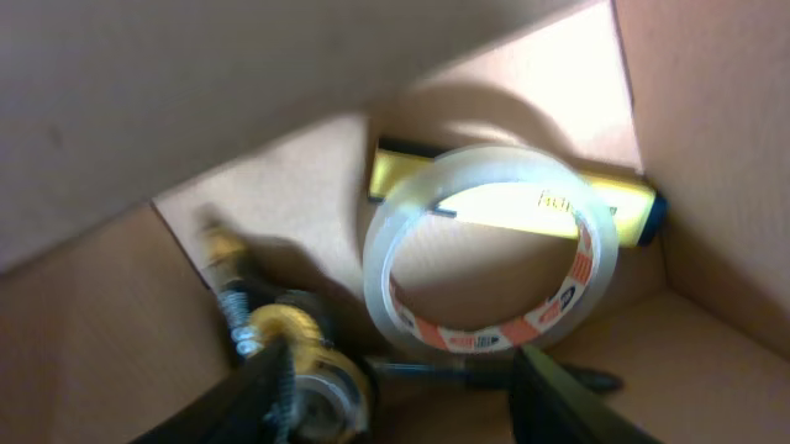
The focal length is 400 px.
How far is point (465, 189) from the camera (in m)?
0.127
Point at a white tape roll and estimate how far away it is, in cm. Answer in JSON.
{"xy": [475, 165], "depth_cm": 12.4}
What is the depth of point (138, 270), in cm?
12.6
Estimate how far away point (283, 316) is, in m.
0.141
